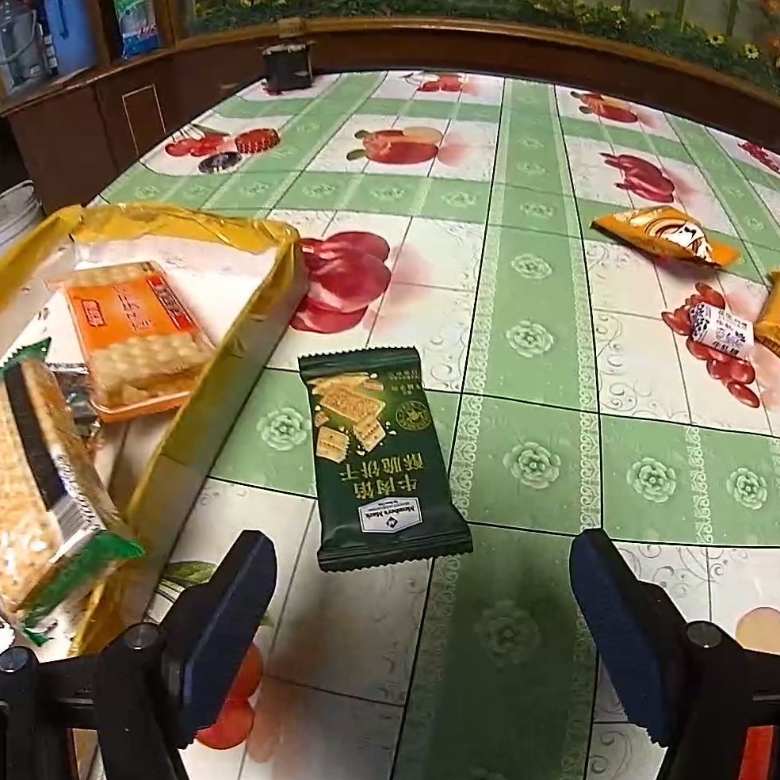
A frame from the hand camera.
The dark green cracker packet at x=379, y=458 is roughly 4.7 cm across.
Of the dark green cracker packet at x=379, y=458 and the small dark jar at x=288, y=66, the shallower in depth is the dark green cracker packet.
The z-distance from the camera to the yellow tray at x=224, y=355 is 16.8 cm.
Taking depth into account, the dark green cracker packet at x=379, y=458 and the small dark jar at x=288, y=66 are 51.1 cm apart.
